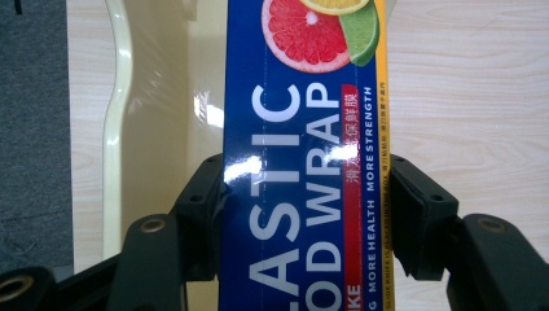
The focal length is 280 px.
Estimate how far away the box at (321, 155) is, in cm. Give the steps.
Physical span: about 5.1 cm
Edges: (223, 155), (390, 155)
Span in the image = 390 - 223 = 167 px
Depth = focal length * physical span / span in the image = 280 * 5.1 / 167 = 8.6 cm
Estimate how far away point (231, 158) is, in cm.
8.5
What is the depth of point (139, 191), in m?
0.18
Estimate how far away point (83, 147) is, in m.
0.30
